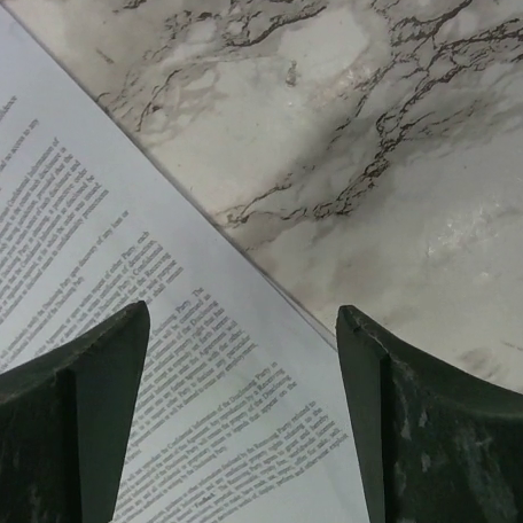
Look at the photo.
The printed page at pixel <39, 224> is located 12.0 cm from the end effector's fingertips.
